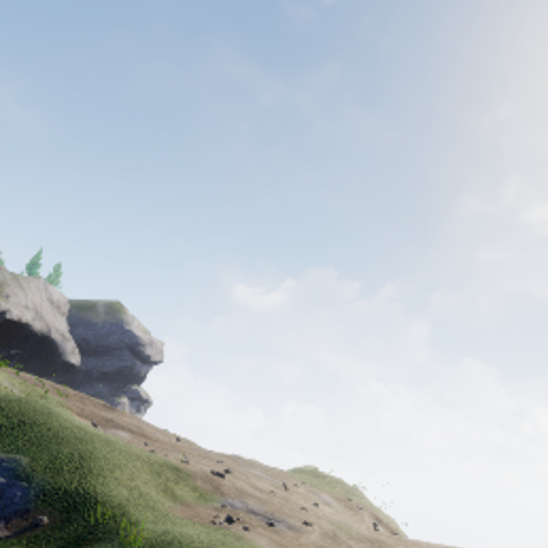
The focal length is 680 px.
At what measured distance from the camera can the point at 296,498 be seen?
22.9 meters

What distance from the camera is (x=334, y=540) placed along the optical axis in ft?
56.4

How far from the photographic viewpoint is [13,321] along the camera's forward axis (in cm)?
7062

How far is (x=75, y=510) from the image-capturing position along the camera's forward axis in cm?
1586

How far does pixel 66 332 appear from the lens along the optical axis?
8030cm

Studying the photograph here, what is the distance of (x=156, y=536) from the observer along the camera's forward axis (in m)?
14.0

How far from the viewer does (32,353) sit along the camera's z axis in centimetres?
7721

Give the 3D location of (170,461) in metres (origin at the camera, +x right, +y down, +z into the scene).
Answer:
(-2.66, 5.42, 20.37)

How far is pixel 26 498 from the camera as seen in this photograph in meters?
16.5

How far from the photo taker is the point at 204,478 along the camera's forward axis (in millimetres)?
19892
